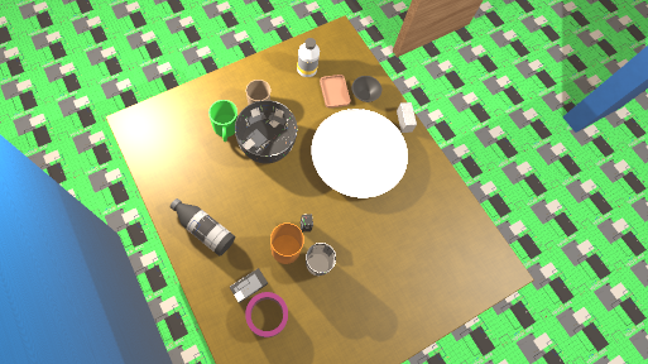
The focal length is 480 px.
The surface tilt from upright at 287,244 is 89 deg.
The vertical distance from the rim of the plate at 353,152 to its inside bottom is 2.9 cm.
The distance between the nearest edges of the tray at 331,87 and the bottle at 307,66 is 2.5 cm.
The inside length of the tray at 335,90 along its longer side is 9.4 cm.
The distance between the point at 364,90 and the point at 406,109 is 14.2 cm.
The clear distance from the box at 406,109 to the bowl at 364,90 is 6.1 cm.
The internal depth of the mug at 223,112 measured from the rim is 7.3 cm.
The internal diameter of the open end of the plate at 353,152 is 26.0 cm.
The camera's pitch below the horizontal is 69 deg.
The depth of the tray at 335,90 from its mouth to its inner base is 0.8 cm.
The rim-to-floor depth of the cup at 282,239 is 10.3 cm.
